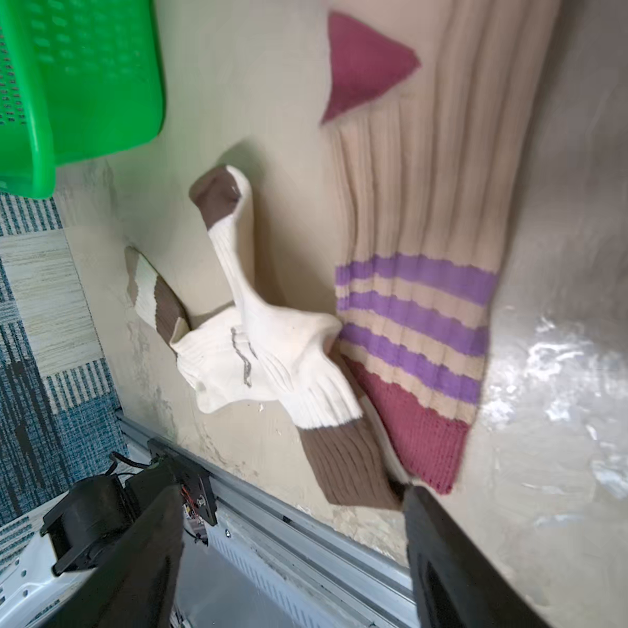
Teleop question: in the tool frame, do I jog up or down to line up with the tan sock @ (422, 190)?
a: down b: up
b
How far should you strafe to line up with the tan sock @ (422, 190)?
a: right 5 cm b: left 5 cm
a
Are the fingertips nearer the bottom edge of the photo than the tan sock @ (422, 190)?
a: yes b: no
a
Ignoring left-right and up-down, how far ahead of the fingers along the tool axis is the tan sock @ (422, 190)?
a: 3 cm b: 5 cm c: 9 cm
c
